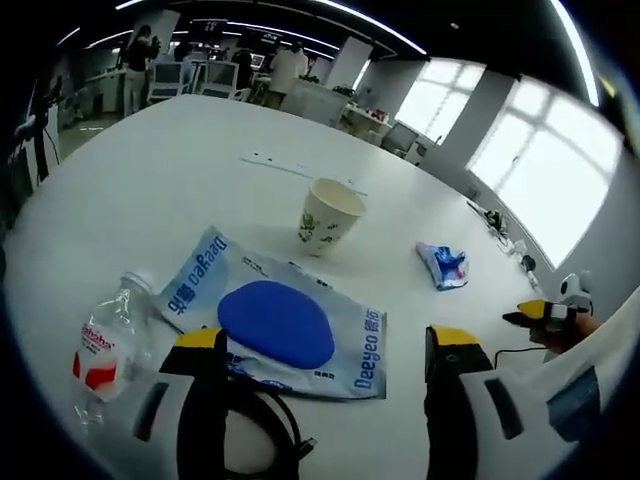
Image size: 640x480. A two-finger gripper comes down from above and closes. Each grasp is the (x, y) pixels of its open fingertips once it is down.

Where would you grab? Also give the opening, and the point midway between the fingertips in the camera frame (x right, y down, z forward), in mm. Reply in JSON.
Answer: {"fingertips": [[296, 198], [360, 232]], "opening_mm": 90, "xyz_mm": [2, -28, 260]}

